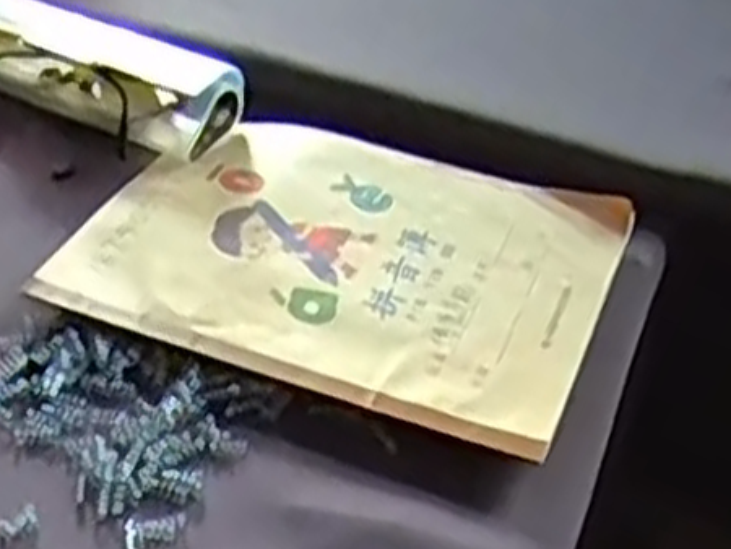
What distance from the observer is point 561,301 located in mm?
474

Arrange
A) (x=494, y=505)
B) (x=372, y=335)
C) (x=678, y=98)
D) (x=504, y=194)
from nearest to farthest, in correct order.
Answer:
(x=494, y=505)
(x=372, y=335)
(x=504, y=194)
(x=678, y=98)

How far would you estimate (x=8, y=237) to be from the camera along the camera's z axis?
19.78 inches

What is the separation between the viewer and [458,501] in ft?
1.368

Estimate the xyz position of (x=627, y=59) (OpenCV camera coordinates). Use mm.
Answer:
(141, -116, 648)

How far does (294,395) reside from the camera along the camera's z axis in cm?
44.2

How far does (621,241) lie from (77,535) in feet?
0.805

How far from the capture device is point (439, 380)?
44.5 centimetres

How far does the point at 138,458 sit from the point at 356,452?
0.250 ft

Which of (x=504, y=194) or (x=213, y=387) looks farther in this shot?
(x=504, y=194)

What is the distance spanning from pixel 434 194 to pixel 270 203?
0.071 metres

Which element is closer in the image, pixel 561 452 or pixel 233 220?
pixel 561 452

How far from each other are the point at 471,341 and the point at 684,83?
245 mm

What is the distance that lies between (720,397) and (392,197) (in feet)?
0.774

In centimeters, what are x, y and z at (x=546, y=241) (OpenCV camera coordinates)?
(7.5, -1.4, 50.2)

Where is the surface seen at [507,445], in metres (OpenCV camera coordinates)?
(0.049, 0.059, 0.422)

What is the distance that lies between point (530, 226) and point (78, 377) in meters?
0.194

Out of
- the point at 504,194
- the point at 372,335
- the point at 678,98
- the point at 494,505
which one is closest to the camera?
the point at 494,505

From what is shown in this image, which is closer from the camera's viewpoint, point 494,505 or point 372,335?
point 494,505

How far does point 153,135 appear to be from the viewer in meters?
0.553

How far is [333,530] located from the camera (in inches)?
16.11

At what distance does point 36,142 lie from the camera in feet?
1.853

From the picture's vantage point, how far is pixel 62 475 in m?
0.419
